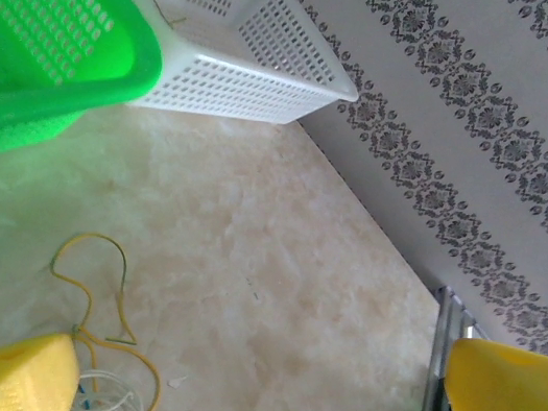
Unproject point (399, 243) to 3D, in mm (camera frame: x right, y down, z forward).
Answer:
(213, 65, 708)

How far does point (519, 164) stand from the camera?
598 millimetres

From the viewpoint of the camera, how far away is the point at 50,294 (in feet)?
0.774

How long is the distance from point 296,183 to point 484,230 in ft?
1.071

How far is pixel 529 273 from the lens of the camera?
2.082ft

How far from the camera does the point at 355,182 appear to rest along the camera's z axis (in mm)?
709

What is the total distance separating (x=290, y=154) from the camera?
556 mm

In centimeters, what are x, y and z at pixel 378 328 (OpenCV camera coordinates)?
(11.9, 14.0, 47.2)

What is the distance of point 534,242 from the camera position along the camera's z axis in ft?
2.031

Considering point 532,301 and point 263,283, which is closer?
point 263,283

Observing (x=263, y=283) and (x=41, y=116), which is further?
(x=263, y=283)

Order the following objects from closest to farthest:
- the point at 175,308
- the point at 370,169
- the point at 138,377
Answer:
1. the point at 138,377
2. the point at 175,308
3. the point at 370,169

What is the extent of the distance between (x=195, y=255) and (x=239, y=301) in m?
0.054

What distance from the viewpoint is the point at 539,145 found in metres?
0.581

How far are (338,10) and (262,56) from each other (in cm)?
14.7

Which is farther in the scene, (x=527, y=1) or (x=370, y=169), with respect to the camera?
(x=370, y=169)

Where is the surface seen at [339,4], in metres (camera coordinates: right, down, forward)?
(0.101, -0.310, 0.637)

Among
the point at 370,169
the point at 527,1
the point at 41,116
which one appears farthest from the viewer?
the point at 370,169

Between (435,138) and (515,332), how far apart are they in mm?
340

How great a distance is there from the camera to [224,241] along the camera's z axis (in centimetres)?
37.0

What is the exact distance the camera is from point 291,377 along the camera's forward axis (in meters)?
0.336

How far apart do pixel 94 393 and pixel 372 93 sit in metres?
0.577

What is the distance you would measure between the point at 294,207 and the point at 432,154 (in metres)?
0.282
